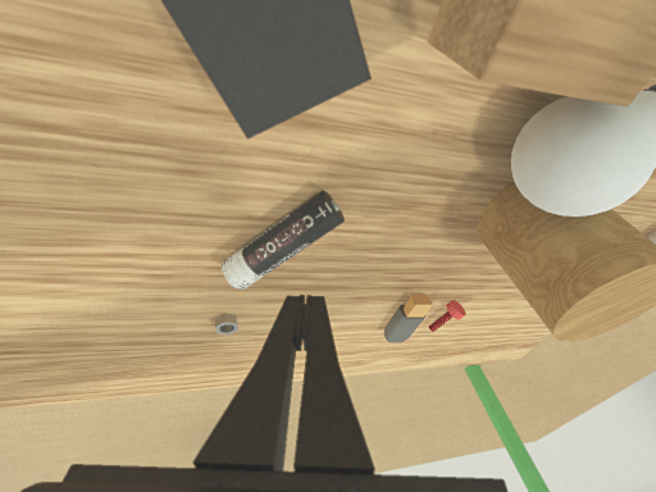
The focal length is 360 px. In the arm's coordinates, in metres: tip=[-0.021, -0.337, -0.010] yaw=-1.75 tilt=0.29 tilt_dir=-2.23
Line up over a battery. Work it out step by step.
Battery: at (283, 241)
Where the gripper would land: (294, 252)
Offset right in the image ~ -0.004 m
Offset up in the image ~ 0.007 m
Image right, in the arm's axes = (cos(yaw), sin(yaw)) = (cos(-1.75), sin(-1.75)) = (-0.178, -0.984)
Image up, in the arm's axes = (-sin(yaw), cos(yaw)) = (0.984, -0.178)
Move = offset right * image right + offset up * image up = -0.004 * (-0.178, -0.984) + 0.007 * (0.984, -0.178) = (0.008, 0.003) m
New position = tip + move = (-0.021, -0.337) + (0.008, 0.003) = (-0.013, -0.334) m
Length of the move = sqrt(0.008**2 + 0.003**2) = 0.009 m
Lined up before the move (within 0.02 m)? 0.009 < 0.02, so yes
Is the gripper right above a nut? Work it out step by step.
Nut: at (226, 327)
Where the gripper would land: (294, 252)
Offset right in the image ~ -0.048 m
Offset up in the image ~ -0.073 m
Image right, in the arm's axes = (cos(yaw), sin(yaw)) = (cos(-1.75), sin(-1.75)) = (-0.178, -0.984)
Image up, in the arm's axes = (-sin(yaw), cos(yaw)) = (0.984, -0.178)
Move = offset right * image right + offset up * image up = -0.048 * (-0.178, -0.984) + (-0.073) * (0.984, -0.178) = (-0.063, 0.060) m
New position = tip + move = (-0.021, -0.337) + (-0.063, 0.060) = (-0.084, -0.277) m
Length of the move = sqrt((-0.063)**2 + 0.060**2) = 0.087 m
Lined up (within 0.02 m)? 0.087 >= 0.02, so no
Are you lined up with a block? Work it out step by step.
Block: at (554, 45)
Where the gripper would land: (294, 252)
Offset right in the image ~ 0.081 m
Offset up in the image ~ 0.091 m
Image right, in the arm's axes = (cos(yaw), sin(yaw)) = (cos(-1.75), sin(-1.75)) = (-0.178, -0.984)
Image up, in the arm's axes = (-sin(yaw), cos(yaw)) = (0.984, -0.178)
Move = offset right * image right + offset up * image up = 0.081 * (-0.178, -0.984) + 0.091 * (0.984, -0.178) = (0.075, -0.096) m
New position = tip + move = (-0.021, -0.337) + (0.075, -0.096) = (0.054, -0.433) m
Length of the move = sqrt(0.075**2 + (-0.096)**2) = 0.122 m
Lined up (within 0.02 m)? 0.122 >= 0.02, so no
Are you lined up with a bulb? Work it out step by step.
Bulb: at (586, 154)
Where the gripper would land: (294, 252)
Offset right in the image ~ 0.113 m
Offset up in the image ~ 0.052 m
Image right, in the arm's axes = (cos(yaw), sin(yaw)) = (cos(-1.75), sin(-1.75)) = (-0.178, -0.984)
Image up, in the arm's axes = (-sin(yaw), cos(yaw)) = (0.984, -0.178)
Move = offset right * image right + offset up * image up = 0.113 * (-0.178, -0.984) + 0.052 * (0.984, -0.178) = (0.031, -0.120) m
New position = tip + move = (-0.021, -0.337) + (0.031, -0.120) = (0.010, -0.457) m
Length of the move = sqrt(0.031**2 + (-0.120)**2) = 0.124 m
Lined up (within 0.02 m)? 0.124 >= 0.02, so no
